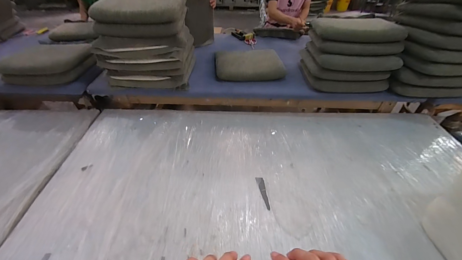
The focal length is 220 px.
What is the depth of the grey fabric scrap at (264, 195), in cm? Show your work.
Opposite edges: (258, 177), (269, 210)
True span ≈ 15.2 cm
Span in pixels = √((269 - 258)² + (210 - 177)²) = 35 px
Distance from the camera = focal length × true span / span in pixels = 220 × 15.2 / 35 = 95.5 cm
